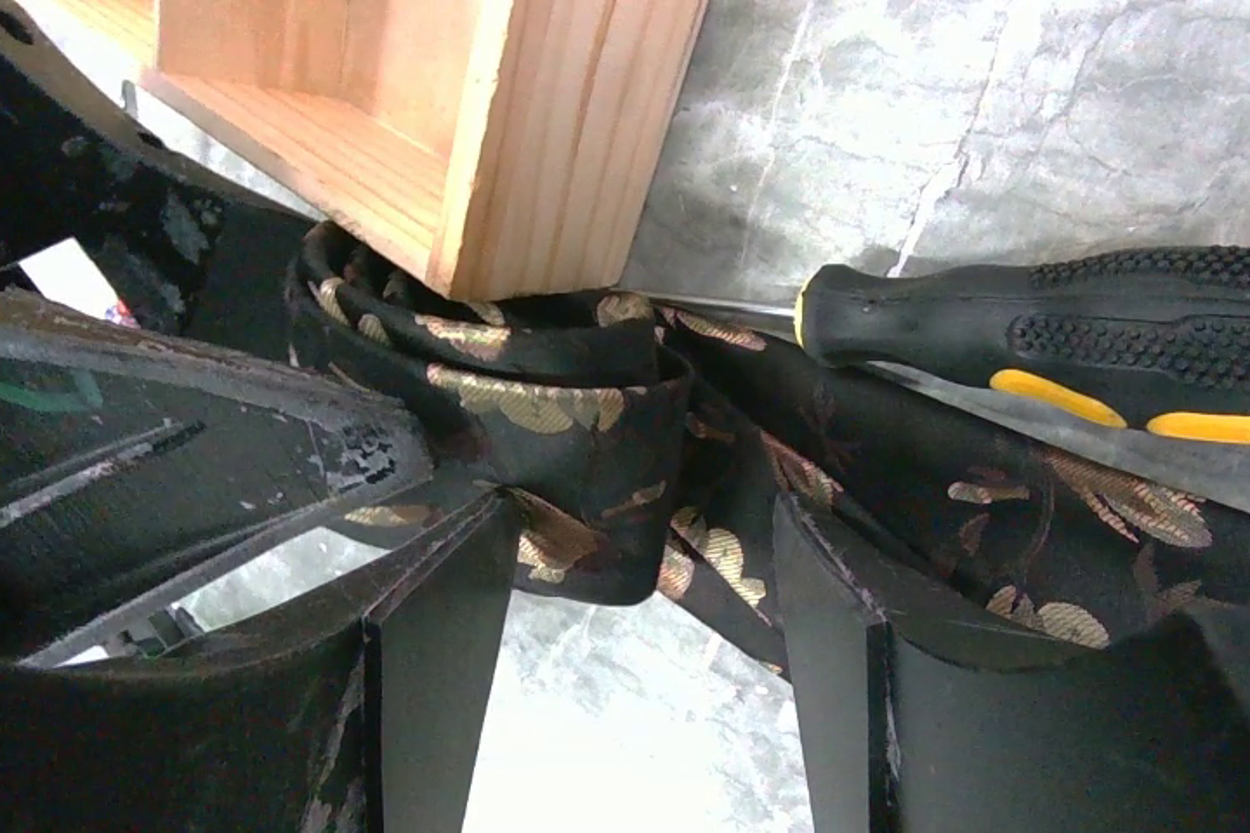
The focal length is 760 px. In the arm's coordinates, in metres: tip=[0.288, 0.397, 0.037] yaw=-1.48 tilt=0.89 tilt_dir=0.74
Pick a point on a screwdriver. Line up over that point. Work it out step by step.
Screwdriver: pixel (1195, 342)
Where the gripper would land: (646, 507)
Offset right in the picture: about 0.086 m
Offset up in the picture: about 0.038 m
Picture right, in the arm's axes = (cos(yaw), sin(yaw)) = (cos(-1.48), sin(-1.48)) = (0.091, -0.996)
Picture up, in the arm's axes = (-sin(yaw), cos(yaw)) = (0.996, 0.091)
Move = offset right * picture right + offset up * picture up = 0.086 * (0.091, -0.996) + 0.038 * (0.996, 0.091) = (0.046, -0.082) m
Target = tip + move = (0.288, 0.397) + (0.046, -0.082) = (0.334, 0.315) m
Distance to move = sqrt(0.046^2 + (-0.082)^2) = 0.094 m
Lined up to begin with (within 0.02 m)? 0.094 >= 0.02, so no
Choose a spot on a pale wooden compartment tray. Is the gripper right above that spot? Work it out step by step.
Pale wooden compartment tray: pixel (356, 82)
Where the gripper would land: (646, 507)
Offset right in the picture: about -0.113 m
Offset up in the picture: about 0.097 m
Picture right, in the arm's axes = (cos(yaw), sin(yaw)) = (cos(-1.48), sin(-1.48)) = (0.091, -0.996)
Picture up, in the arm's axes = (-sin(yaw), cos(yaw)) = (0.996, 0.091)
Move = offset right * picture right + offset up * picture up = -0.113 * (0.091, -0.996) + 0.097 * (0.996, 0.091) = (0.086, 0.121) m
Target = tip + move = (0.288, 0.397) + (0.086, 0.121) = (0.374, 0.518) m
Distance to move = sqrt(0.086^2 + 0.121^2) = 0.148 m
Lined up (within 0.02 m)? 0.148 >= 0.02, so no
